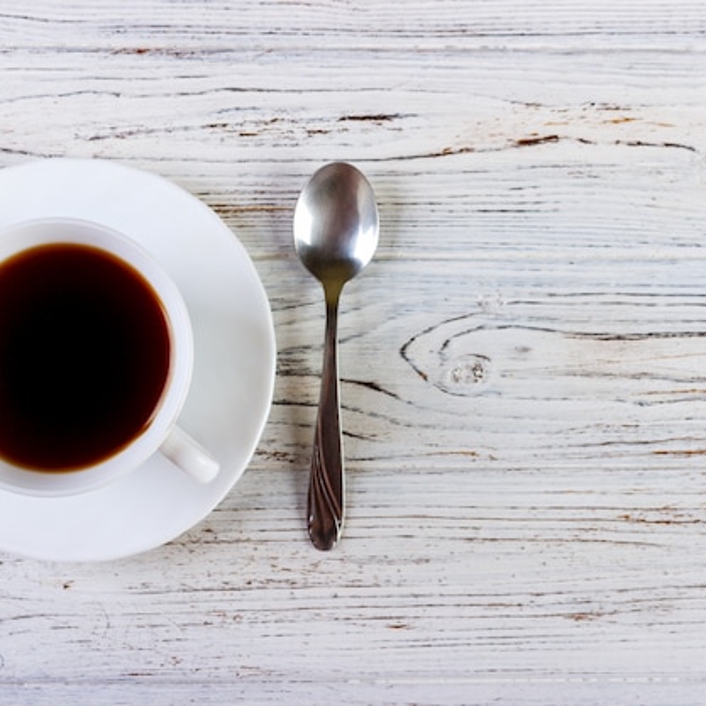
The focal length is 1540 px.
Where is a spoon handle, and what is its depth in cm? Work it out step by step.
Location: (325, 449)
Endpoints: (322, 547), (332, 297)
Size in the image = √((332 − 322)² + (547 − 297)²) = 250 px
Real size ≈ 9.1 cm
Distance from the camera = focal length × real size / size in the image = 1540 × 9.1 / 250 = 56.1 cm
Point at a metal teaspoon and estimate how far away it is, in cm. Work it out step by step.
Location: (334, 264)
Endpoints: (324, 549), (337, 163)
Size in the image = √((337 − 324)² + (549 − 163)²) = 386 px
Real size ≈ 14.1 cm
Distance from the camera = focal length × real size / size in the image = 1540 × 14.1 / 386 = 56.3 cm
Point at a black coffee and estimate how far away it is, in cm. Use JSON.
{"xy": [58, 358], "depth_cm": 53.1}
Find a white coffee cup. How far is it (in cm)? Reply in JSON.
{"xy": [26, 473], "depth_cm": 51.5}
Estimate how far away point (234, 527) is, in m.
0.567
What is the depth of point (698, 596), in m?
0.573
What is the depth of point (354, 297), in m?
0.571
